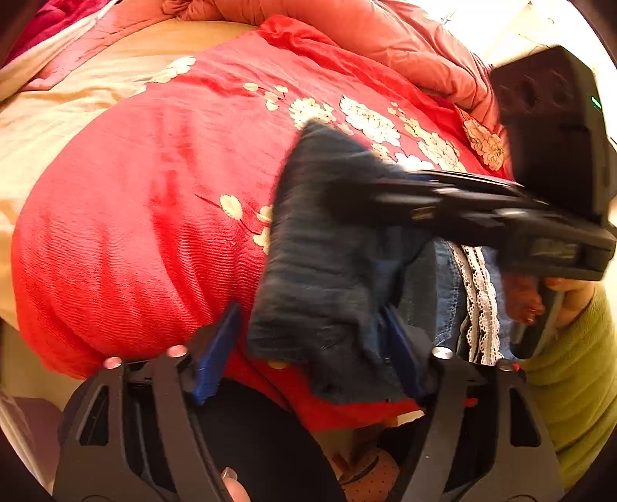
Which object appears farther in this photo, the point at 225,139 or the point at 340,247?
the point at 225,139

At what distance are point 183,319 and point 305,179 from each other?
89 millimetres

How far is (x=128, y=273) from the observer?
9.7 cm

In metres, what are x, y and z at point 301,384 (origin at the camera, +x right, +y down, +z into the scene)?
(-0.004, 0.081, 0.123)

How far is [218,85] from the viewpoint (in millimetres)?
211

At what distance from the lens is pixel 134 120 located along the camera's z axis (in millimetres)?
141

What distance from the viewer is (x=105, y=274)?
0.089 m

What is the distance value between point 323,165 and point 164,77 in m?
0.259

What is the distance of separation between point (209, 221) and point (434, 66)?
667 mm

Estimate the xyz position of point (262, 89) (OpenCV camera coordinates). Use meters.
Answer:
(-0.055, -0.188, 0.236)

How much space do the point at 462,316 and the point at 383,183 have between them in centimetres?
16.0

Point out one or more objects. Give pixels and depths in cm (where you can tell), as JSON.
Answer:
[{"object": "salmon quilted duvet", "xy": [405, 50]}, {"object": "folded blue denim pants", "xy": [332, 270], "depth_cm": 9.8}, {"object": "green sleeve", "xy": [575, 386]}]

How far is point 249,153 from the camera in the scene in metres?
0.174

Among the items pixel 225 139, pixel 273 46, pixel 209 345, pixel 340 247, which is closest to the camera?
pixel 209 345

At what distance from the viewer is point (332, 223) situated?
97mm

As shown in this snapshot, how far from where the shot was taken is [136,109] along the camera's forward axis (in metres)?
0.147

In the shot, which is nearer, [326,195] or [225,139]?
[326,195]

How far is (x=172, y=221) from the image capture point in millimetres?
120
